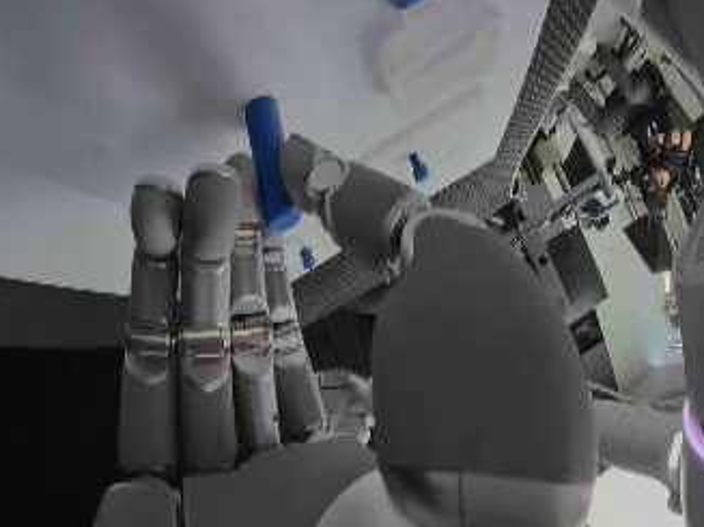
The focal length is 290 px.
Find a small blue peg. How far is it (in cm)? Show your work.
Location: (268, 160)
Edges: (257, 97), (283, 228)
Apparent size = √((283 − 257)² + (228 − 97)²) = 134 px
Physical size ≈ 5.0 cm
Depth = focal length × physical size / apparent size = 290 × 5.0 / 134 = 10.8 cm
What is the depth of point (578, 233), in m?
1.093
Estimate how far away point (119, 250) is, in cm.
17.0
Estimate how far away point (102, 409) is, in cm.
28.5
